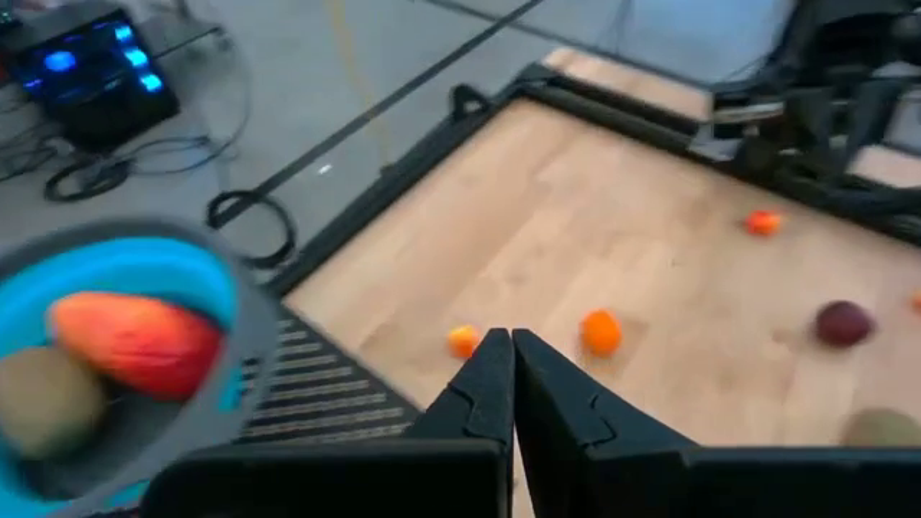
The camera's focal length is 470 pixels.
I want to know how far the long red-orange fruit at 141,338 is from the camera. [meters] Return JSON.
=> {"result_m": 0.281}
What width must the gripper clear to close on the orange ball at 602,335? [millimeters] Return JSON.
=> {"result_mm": 38}
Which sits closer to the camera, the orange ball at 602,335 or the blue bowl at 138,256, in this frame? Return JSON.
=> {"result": "blue bowl"}
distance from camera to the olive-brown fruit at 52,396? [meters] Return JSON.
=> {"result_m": 0.268}
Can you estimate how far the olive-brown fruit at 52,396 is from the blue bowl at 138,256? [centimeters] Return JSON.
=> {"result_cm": 9.9}
